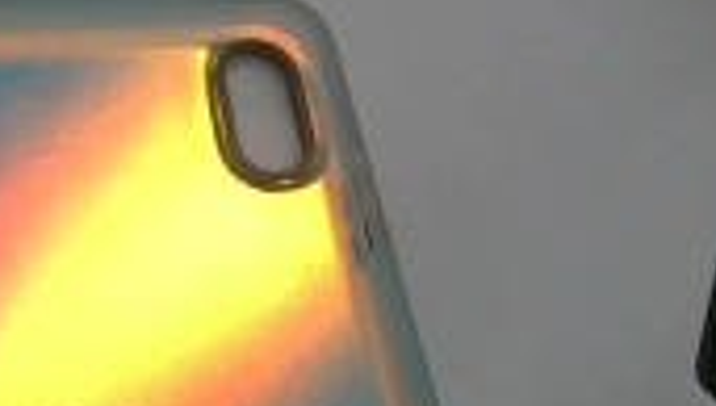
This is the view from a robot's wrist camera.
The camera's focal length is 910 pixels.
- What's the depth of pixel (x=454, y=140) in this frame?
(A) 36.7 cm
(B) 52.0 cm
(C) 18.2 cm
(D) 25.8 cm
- C
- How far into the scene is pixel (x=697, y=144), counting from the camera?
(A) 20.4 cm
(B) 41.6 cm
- A
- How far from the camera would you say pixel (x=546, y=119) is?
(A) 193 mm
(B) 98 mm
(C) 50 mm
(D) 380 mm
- A
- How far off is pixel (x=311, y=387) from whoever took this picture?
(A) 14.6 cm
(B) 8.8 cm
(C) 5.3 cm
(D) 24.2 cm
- A
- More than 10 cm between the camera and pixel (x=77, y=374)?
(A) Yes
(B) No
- A
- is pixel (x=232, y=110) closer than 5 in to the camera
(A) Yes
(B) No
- B
